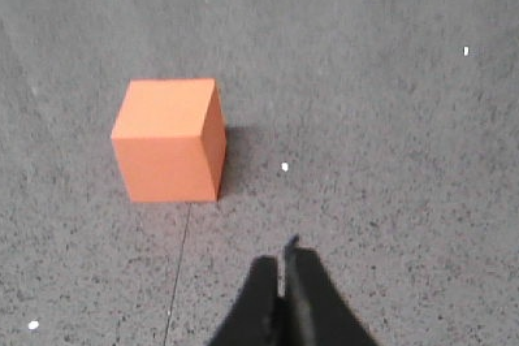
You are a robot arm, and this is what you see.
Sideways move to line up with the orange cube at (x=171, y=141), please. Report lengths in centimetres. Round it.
7 centimetres to the left
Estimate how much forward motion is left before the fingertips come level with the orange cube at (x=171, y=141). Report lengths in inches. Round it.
roughly 11 inches
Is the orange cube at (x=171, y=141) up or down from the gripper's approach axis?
down
